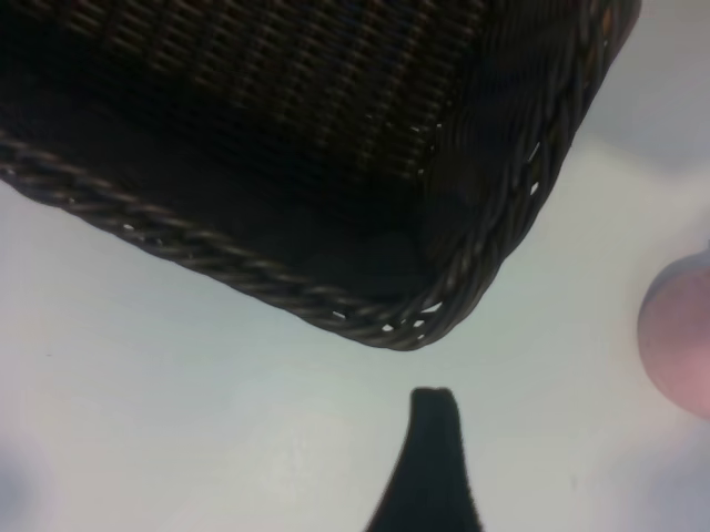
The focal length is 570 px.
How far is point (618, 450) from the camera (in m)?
0.221
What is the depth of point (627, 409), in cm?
22.1
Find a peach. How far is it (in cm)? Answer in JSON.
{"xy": [679, 345], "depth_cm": 20.1}
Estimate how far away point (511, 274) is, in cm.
22.5
